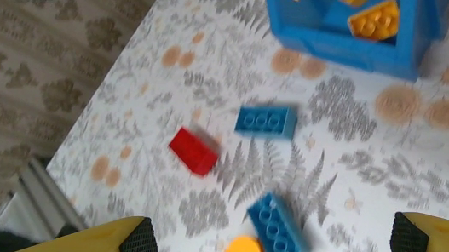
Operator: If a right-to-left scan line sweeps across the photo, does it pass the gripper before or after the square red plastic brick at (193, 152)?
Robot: before
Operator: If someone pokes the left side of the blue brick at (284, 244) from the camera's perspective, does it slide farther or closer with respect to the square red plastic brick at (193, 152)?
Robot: farther
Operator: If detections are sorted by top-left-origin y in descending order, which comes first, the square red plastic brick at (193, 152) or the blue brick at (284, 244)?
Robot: the blue brick
